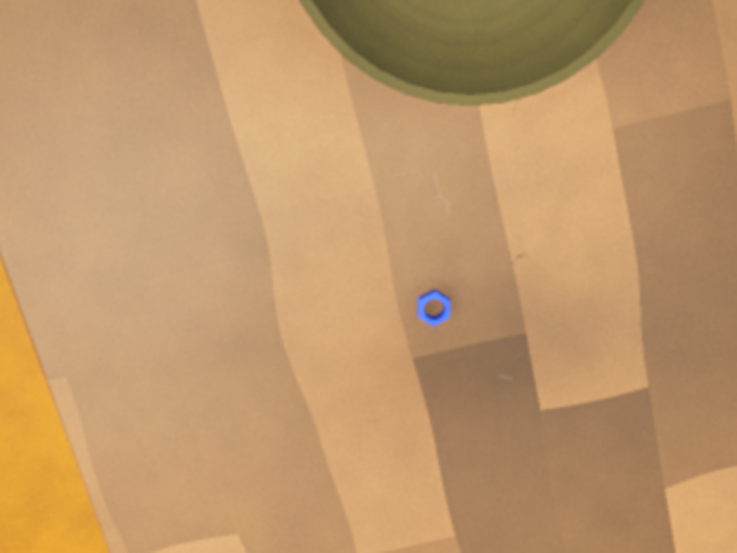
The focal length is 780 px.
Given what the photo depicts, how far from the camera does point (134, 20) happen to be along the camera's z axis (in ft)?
0.761

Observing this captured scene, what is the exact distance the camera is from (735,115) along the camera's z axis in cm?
23.7

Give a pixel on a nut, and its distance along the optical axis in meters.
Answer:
[439, 316], 0.248 meters

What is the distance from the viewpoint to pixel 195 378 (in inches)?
10.07

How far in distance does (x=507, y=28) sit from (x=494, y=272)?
0.073 metres

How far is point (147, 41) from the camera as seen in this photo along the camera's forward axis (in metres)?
0.233

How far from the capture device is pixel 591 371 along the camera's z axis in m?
0.255

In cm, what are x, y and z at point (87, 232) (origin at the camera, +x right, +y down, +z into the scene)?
(-8.7, -1.4, 24.5)

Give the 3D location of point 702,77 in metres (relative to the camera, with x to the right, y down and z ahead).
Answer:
(0.100, -0.060, 0.235)

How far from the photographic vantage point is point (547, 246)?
24.6 centimetres

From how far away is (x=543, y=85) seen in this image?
217mm

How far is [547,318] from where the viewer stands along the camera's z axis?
0.824ft
